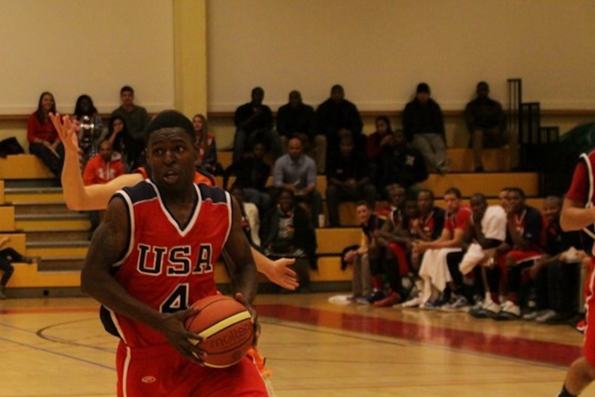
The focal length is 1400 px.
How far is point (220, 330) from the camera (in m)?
4.92
